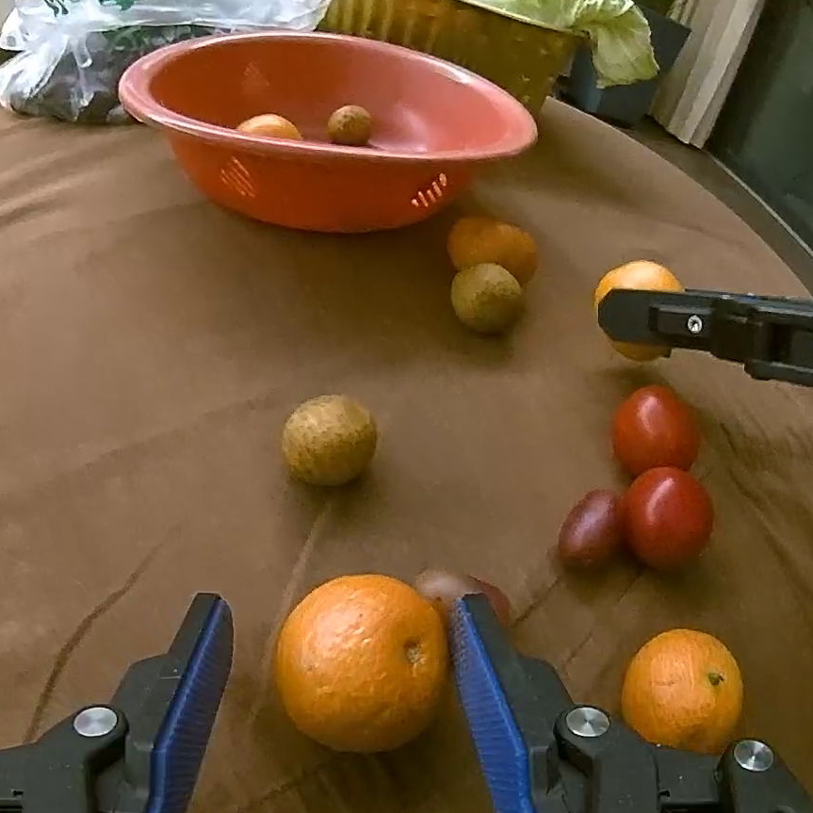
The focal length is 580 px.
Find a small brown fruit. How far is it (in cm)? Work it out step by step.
Position in the image: (328, 443)
Endpoints: (281, 440), (377, 440)
Apparent size = 377 - 281 = 96 px
True size: about 2.9 cm
Distance from the camera = focal length * true size / apparent size = 580 * 2.9 / 96 = 17.5 cm
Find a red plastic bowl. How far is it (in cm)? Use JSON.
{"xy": [438, 120], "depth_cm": 31.5}
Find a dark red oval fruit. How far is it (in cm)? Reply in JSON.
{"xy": [668, 511], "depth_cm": 17.2}
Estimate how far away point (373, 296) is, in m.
0.249
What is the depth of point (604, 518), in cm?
17.7
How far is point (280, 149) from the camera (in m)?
0.196
